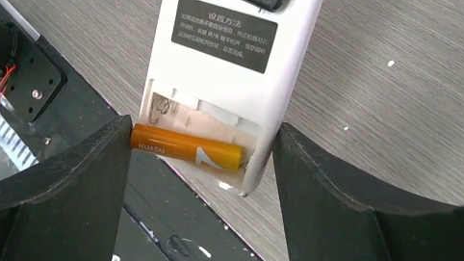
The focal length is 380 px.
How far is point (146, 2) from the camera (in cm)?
38.9
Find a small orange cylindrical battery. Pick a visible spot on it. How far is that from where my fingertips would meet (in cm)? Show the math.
Where the fingertips would meet: pixel (201, 129), depth ≈ 14.9 cm
Small orange cylindrical battery: pixel (163, 142), depth ≈ 14.2 cm
Forward = object depth - fingertip depth = 14.2 - 14.9 = -0.7 cm
Right of the fingertips ≈ -1.4 cm
Down from the fingertips ≈ 0.4 cm
Distance = sqrt(forward^2 + right^2 + down^2) = sqrt((-0.7)^2 + (-1.4)^2 + 0.4^2) = 1.6 cm
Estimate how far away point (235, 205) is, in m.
0.325
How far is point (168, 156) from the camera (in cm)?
14.4
